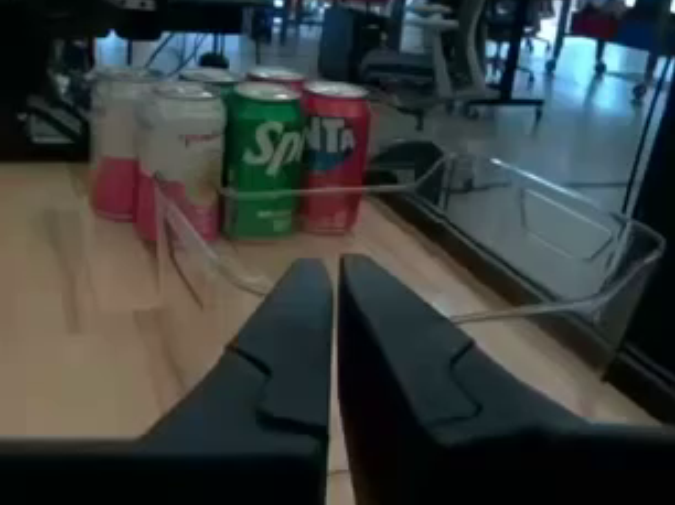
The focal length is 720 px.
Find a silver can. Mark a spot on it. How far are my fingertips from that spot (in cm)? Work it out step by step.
Where the fingertips would meet: pixel (315, 287), depth: about 10.9 cm
Silver can: pixel (181, 115), depth: about 52.7 cm
Ahead = object depth - fingertip depth = 52.7 - 10.9 = 41.8 cm
Right of the fingertips: about -5.7 cm
Down from the fingertips: about -5.5 cm
Distance = sqrt(ahead^2 + right^2 + down^2) = sqrt(41.8^2 + (-5.7)^2 + (-5.5)^2) = 42.5 cm
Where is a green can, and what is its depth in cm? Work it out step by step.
Location: (265, 140)
Edge pixels: (262, 237), (266, 85)
Size in the image = sqrt((266 - 262)^2 + (237 - 85)^2) = 152 px
Physical size: about 12.2 cm
Depth = focal length * physical size / size in the image = 720 * 12.2 / 152 = 57.8 cm
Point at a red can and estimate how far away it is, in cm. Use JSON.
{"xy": [334, 102], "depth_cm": 57.7}
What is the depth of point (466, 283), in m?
0.551
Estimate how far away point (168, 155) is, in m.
0.534
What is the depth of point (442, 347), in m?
0.074
